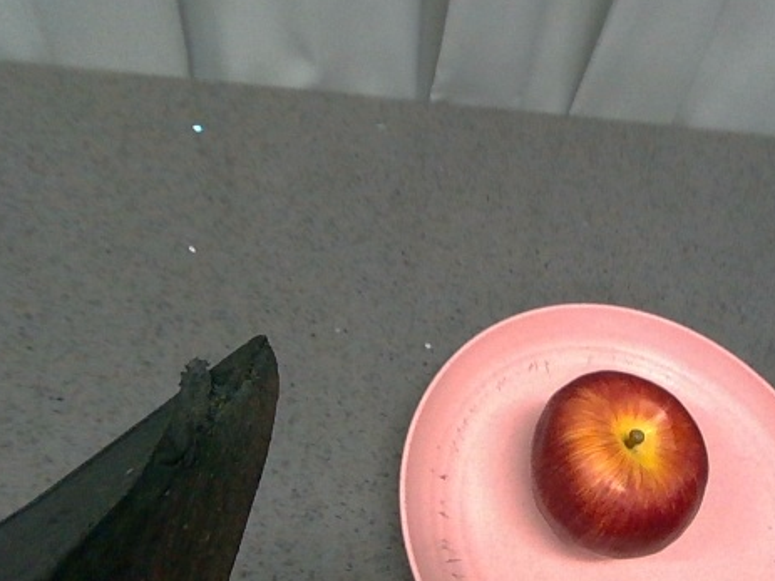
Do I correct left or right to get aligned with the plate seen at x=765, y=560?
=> Right, as far as I can tell.
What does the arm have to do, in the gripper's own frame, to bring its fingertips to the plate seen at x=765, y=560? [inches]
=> Move 5.1 in right, 9.3 in down and 5.1 in forward.
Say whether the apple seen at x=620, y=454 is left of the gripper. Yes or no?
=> No.
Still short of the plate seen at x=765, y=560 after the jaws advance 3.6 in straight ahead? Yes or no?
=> Yes.
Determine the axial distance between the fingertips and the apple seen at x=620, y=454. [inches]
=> Approx. 4.7 in.
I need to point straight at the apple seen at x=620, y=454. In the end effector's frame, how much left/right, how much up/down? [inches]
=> The alignment correction needed for the apple seen at x=620, y=454 in gripper coordinates is 1.8 in right and 5.9 in down.
